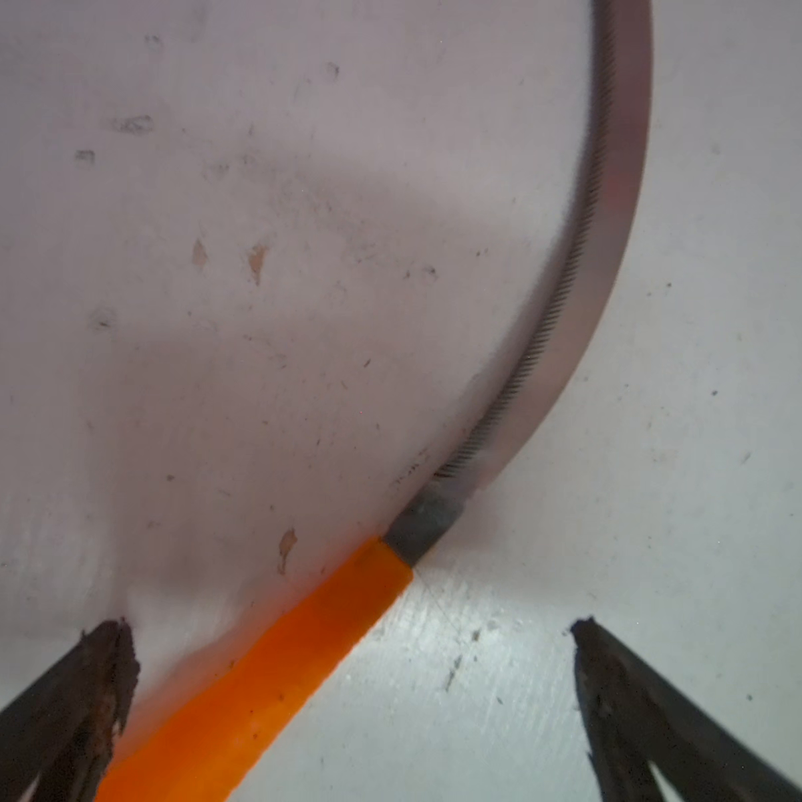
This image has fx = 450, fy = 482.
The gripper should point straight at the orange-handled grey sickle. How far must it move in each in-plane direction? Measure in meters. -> left 0.034 m, down 0.026 m
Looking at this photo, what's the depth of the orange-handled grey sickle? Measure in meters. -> approx. 0.100 m
